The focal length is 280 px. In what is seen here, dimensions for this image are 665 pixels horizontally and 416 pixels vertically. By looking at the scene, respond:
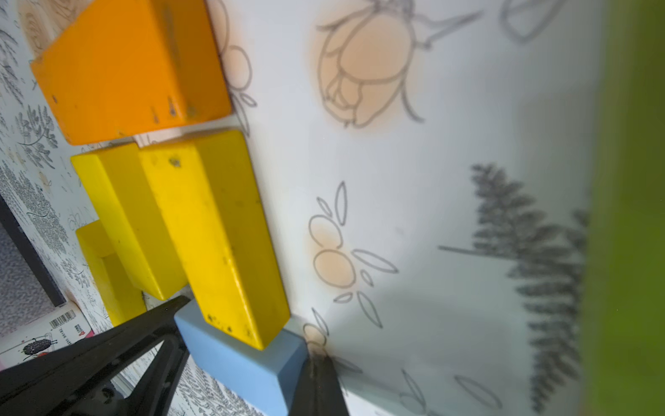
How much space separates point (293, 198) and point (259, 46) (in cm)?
3.2

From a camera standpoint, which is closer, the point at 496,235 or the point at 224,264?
the point at 496,235

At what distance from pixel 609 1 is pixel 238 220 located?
0.231 ft

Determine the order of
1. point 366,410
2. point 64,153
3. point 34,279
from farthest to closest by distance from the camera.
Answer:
point 34,279 → point 64,153 → point 366,410

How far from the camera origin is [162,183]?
74 mm

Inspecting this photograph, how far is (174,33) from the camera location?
0.182 ft

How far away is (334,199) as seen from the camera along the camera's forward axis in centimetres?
6.5

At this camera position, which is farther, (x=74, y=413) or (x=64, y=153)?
(x=64, y=153)

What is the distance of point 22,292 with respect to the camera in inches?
16.49

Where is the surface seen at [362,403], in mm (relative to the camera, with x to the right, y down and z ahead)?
(9, 59, 92)

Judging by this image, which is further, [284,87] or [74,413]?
[74,413]

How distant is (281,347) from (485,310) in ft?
0.206

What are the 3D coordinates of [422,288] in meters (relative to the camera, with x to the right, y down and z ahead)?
(0.019, 0.016, 0.062)

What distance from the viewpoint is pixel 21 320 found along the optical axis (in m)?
0.420

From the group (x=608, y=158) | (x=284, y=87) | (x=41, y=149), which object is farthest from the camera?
(x=41, y=149)

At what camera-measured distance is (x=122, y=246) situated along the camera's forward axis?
114 mm

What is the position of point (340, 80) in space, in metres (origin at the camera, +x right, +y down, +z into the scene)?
(0.001, -0.022, 0.053)

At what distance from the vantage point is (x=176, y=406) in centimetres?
27.0

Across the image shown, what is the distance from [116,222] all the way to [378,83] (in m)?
0.113

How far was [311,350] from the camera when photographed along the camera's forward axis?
0.312ft

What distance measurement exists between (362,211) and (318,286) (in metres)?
0.029

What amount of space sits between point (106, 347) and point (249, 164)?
9.6 centimetres

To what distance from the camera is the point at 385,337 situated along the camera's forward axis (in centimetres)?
7.4
